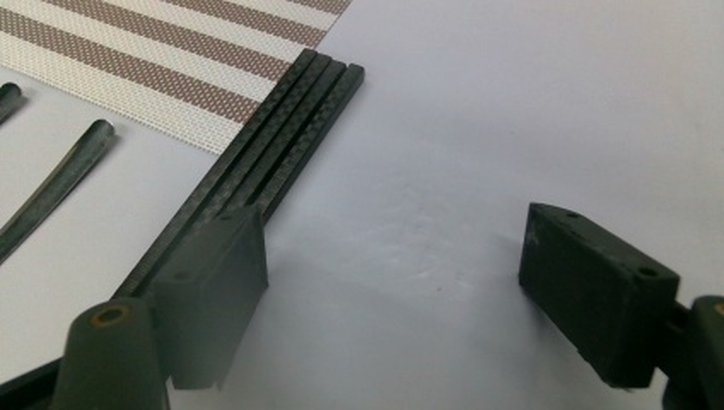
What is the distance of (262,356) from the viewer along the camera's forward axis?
0.307ft

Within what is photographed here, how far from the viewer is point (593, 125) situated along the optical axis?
0.128m

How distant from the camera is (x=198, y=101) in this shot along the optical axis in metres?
0.135

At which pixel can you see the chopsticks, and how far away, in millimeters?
[263,161], 117 millimeters

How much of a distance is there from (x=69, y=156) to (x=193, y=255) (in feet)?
0.286

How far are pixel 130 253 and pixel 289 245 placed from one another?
0.046 metres

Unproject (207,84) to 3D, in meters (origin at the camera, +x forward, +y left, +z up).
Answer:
(0.139, 0.058, 0.045)

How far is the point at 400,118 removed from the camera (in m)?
0.130

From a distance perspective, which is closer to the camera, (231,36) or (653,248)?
(653,248)

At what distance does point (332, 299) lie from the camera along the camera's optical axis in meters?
0.100

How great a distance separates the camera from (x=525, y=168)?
0.120 meters

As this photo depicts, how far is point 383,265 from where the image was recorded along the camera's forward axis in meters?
0.105

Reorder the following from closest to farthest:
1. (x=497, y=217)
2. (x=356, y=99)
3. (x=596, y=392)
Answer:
(x=596, y=392)
(x=497, y=217)
(x=356, y=99)

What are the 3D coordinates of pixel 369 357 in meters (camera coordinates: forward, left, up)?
(0.093, -0.002, -0.039)

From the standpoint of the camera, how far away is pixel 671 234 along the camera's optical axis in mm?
108

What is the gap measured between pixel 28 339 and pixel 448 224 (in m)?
0.117

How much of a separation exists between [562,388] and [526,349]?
0.011 metres

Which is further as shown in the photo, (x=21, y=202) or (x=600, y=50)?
(x=600, y=50)
